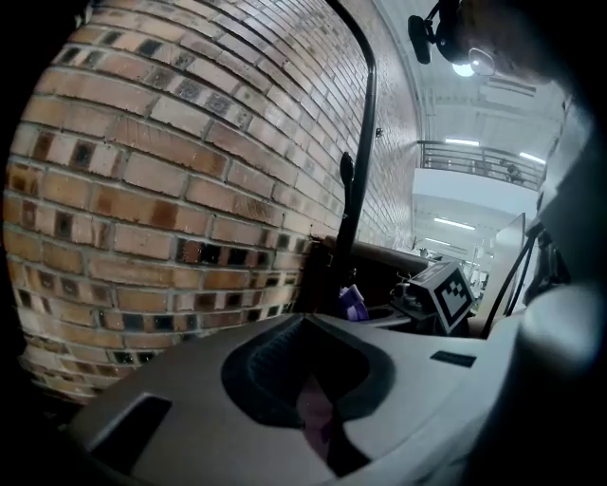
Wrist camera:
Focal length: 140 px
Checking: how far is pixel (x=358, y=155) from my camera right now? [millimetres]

194

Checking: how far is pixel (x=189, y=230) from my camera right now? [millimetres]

240

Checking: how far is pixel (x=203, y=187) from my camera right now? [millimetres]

240

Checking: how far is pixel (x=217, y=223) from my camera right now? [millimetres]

279

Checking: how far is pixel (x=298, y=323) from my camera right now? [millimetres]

97

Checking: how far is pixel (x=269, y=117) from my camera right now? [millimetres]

286

